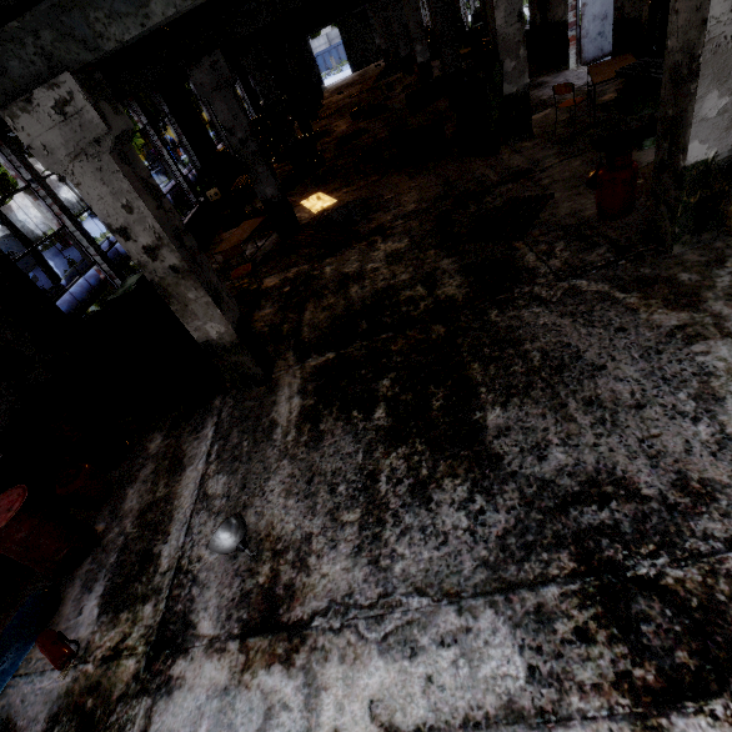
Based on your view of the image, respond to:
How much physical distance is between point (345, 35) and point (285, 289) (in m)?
39.8

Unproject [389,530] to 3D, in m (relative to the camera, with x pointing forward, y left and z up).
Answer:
(3.60, -0.21, -1.50)

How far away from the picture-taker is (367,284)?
7.16m

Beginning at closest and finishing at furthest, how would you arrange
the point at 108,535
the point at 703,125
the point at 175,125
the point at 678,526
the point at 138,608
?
the point at 678,526 < the point at 138,608 < the point at 703,125 < the point at 108,535 < the point at 175,125

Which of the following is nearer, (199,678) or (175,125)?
(199,678)

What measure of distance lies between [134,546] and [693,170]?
7.43 metres

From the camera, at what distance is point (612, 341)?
433 cm

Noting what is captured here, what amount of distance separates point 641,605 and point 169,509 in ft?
15.5

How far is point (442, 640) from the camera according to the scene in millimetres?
2848

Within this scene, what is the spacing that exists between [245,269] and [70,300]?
4.78 meters

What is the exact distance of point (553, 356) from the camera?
445 cm

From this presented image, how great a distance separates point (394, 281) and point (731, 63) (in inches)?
173

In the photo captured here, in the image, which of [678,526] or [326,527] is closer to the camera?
[678,526]

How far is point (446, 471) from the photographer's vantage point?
385 centimetres

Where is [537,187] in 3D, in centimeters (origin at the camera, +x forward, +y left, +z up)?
(757, -316, 328)

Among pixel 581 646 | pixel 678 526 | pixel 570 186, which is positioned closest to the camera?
pixel 581 646

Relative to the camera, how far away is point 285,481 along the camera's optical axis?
445cm

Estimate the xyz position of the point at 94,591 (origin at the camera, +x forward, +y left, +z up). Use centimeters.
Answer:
(422, 298, -247)

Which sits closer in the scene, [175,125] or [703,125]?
[703,125]

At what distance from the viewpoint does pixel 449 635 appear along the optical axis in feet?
9.38

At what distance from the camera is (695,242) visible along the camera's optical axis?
4926 mm

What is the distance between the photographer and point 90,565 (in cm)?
452

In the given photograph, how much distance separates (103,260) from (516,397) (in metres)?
8.20
